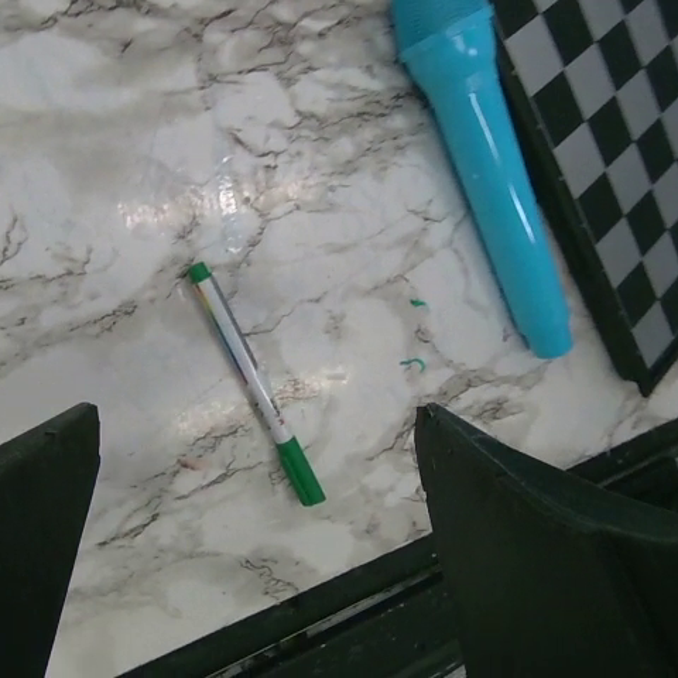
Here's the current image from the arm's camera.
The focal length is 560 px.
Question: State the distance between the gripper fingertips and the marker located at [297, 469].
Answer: 0.148 m

